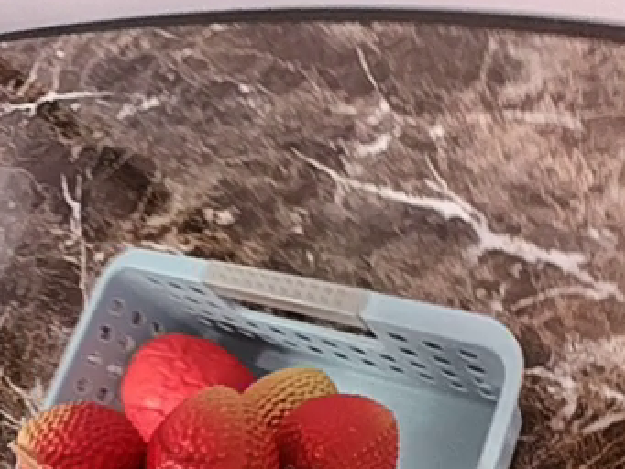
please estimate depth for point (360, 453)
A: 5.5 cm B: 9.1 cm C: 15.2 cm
C
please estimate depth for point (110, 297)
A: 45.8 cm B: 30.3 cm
B
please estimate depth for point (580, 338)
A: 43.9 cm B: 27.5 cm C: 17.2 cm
B
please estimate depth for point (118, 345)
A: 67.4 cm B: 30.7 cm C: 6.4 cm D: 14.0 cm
B
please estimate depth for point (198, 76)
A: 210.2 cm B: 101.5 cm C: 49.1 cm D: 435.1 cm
C
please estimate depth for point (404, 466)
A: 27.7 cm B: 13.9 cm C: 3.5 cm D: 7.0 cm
A
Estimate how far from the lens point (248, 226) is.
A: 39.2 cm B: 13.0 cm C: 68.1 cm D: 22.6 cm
A
